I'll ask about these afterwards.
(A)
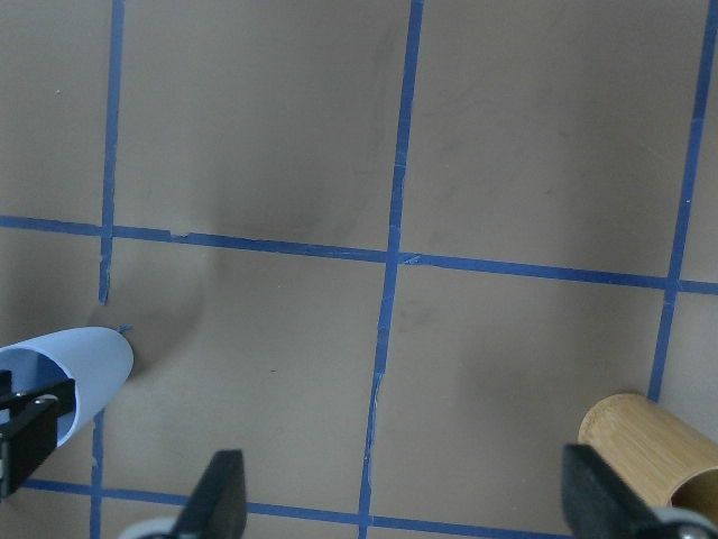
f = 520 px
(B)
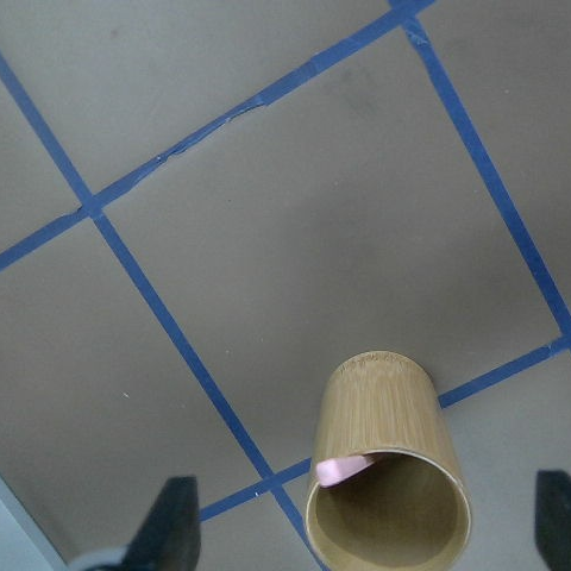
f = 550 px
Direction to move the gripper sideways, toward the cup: right.
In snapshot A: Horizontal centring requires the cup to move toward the right.
